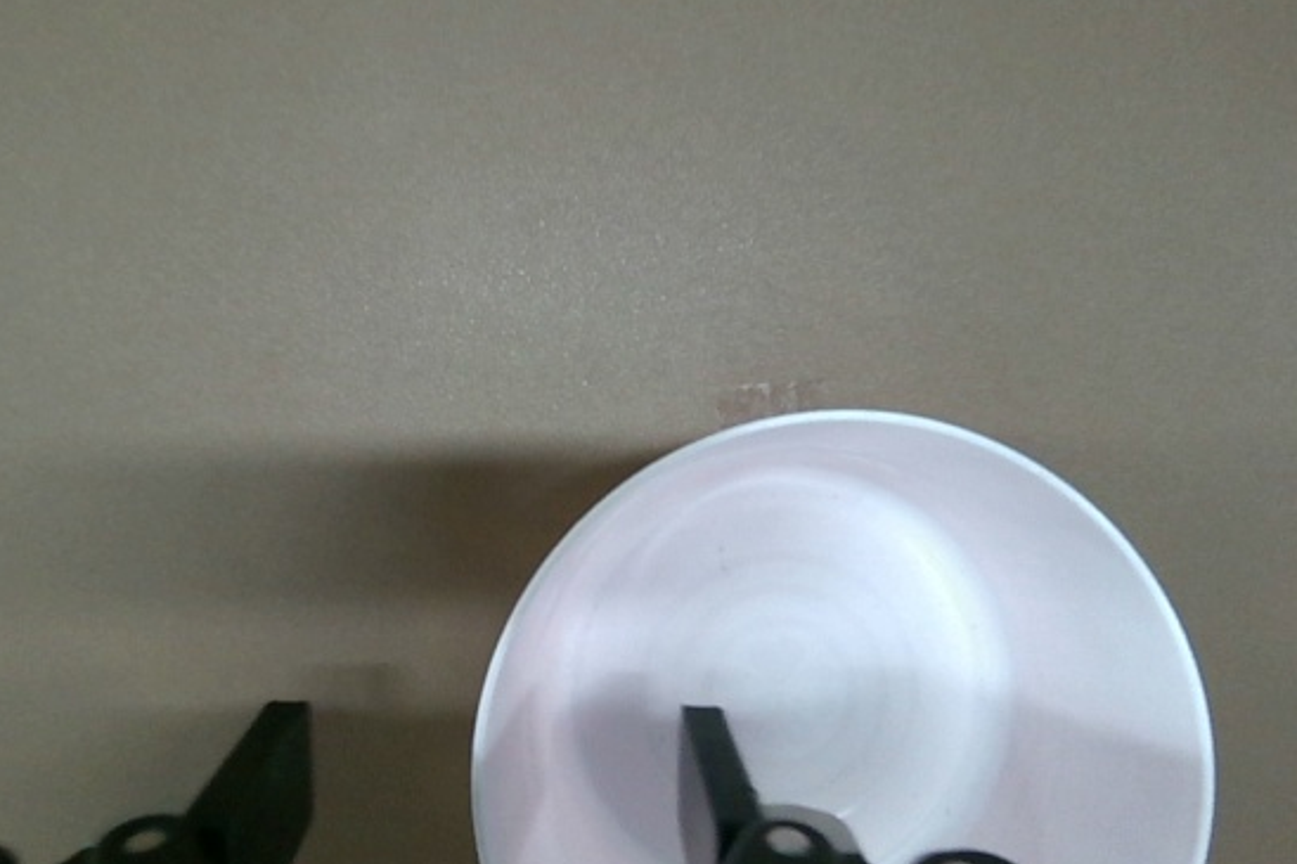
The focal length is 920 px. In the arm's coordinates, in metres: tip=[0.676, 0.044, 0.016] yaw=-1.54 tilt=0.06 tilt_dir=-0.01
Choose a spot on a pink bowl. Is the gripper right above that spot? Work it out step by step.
Pink bowl: pixel (853, 649)
Where the gripper would land: (494, 745)
Offset right in the image ≈ 0.073 m
Offset up in the image ≈ 0.009 m
Image right, in the arm's axes = (cos(yaw), sin(yaw)) = (cos(-1.54), sin(-1.54)) = (0.031, -1.000)
Image up, in the arm's axes = (-sin(yaw), cos(yaw)) = (1.000, 0.031)
Move = offset right · image right + offset up · image up = 0.073 · (0.031, -1.000) + 0.009 · (1.000, 0.031) = (0.011, -0.073) m
Target = tip + move = (0.676, 0.044) + (0.011, -0.073) = (0.687, -0.029) m
Length of the move = √(0.011² + (-0.073)²) = 0.074 m
Lined up (within 0.02 m)? 0.074 ≥ 0.02, so no
